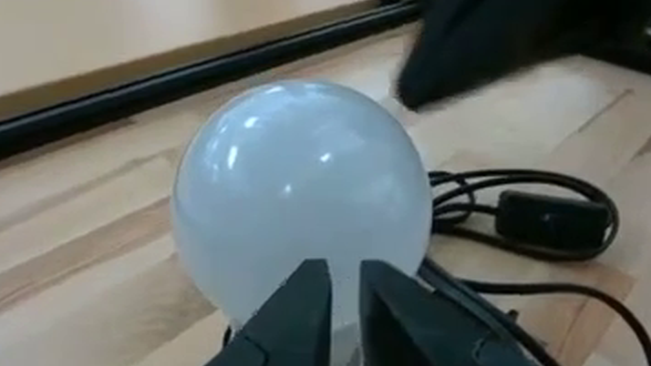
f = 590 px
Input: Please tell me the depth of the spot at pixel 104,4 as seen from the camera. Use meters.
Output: Approximately 0.634 m.
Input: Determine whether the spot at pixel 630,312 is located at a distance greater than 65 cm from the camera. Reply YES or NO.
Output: NO
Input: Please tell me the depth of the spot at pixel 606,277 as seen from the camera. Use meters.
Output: About 0.327 m.
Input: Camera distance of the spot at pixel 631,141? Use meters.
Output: Looks like 0.474 m.
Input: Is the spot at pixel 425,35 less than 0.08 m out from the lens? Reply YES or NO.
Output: NO
